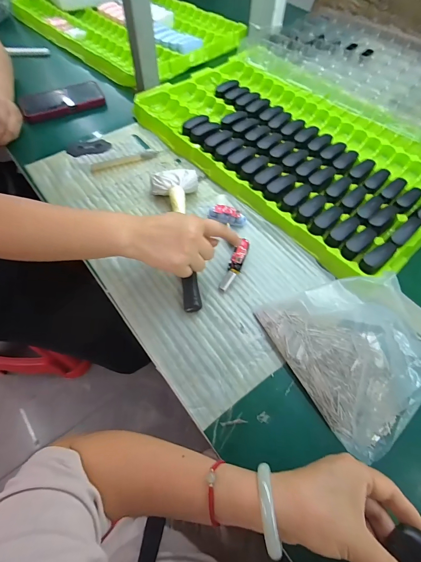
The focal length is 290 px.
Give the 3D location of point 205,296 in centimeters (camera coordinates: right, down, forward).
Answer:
(-0.8, 2.2, 41.5)

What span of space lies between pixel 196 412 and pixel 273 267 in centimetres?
23.5

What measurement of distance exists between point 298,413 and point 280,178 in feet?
1.192

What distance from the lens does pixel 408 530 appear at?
22.9cm

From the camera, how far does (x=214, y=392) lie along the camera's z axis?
13.86 inches

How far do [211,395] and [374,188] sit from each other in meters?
0.425

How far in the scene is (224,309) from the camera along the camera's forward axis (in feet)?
1.332

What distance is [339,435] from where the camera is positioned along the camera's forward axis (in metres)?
0.330

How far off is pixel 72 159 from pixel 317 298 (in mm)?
493

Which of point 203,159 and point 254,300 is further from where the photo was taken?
point 203,159

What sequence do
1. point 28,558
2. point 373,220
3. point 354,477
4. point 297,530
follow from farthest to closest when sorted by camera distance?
1. point 373,220
2. point 354,477
3. point 297,530
4. point 28,558

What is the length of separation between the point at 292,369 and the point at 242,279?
0.463 feet

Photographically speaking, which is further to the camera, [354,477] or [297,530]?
[354,477]

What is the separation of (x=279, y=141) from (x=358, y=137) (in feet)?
0.583

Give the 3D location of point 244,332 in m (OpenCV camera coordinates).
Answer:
(0.046, 0.067, 0.390)

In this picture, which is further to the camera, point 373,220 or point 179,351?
point 373,220

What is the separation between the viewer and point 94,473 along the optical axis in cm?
25.3

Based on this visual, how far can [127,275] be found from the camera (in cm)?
42.1

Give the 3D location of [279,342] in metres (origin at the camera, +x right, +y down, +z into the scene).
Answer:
(0.089, 0.078, 0.376)

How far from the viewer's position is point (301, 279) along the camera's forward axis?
438 mm

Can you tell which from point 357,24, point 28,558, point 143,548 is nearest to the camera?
point 28,558

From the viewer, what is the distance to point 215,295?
1.367ft

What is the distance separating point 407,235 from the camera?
442 millimetres
